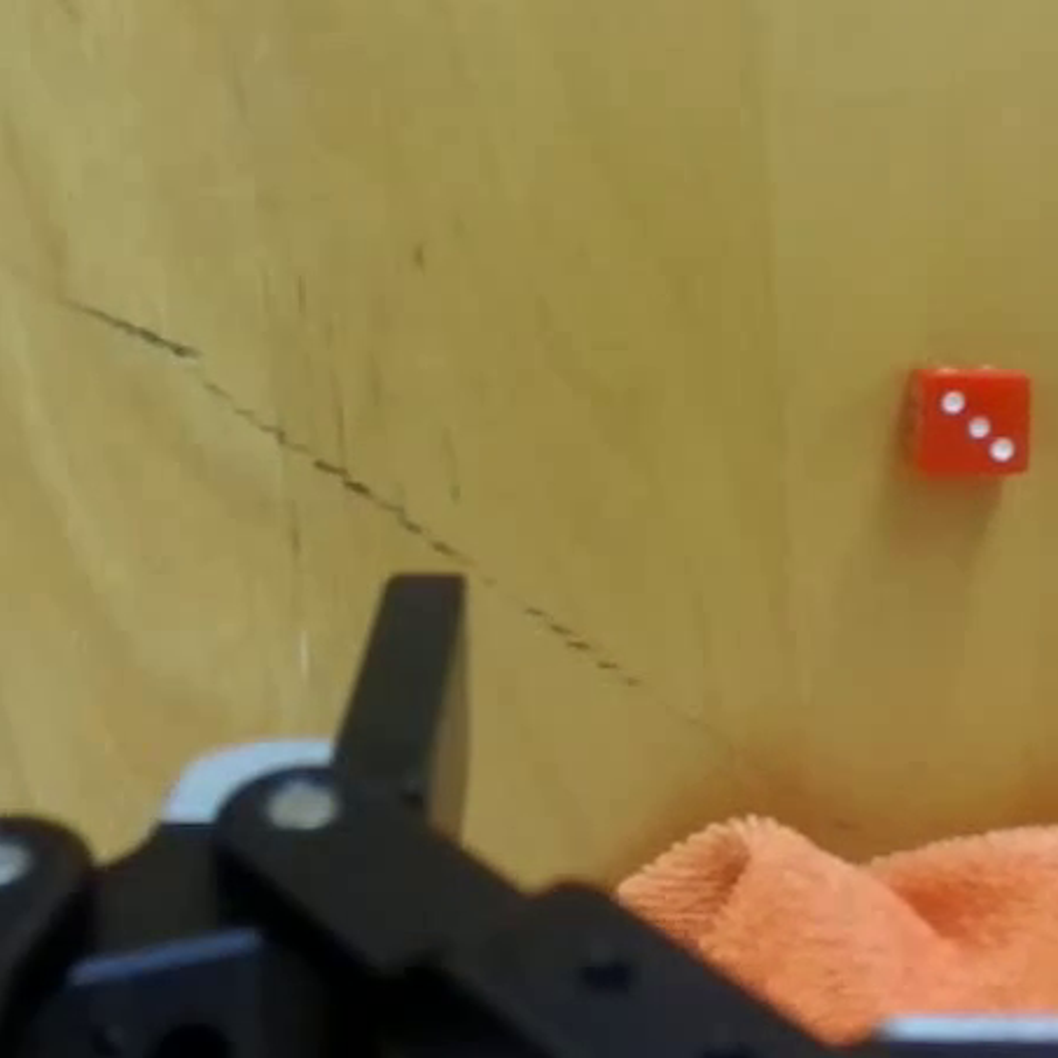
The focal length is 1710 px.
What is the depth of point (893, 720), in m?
0.269
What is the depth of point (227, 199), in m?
0.262
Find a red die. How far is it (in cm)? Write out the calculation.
Position in the image: (958, 400)
Endpoints: (905, 421), (1028, 421)
Size in the image = 1028 - 905 = 123 px
Real size ~ 1.9 cm
Depth = focal length * real size / size in the image = 1710 * 1.9 / 123 = 26.4 cm
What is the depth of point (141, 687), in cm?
27.4
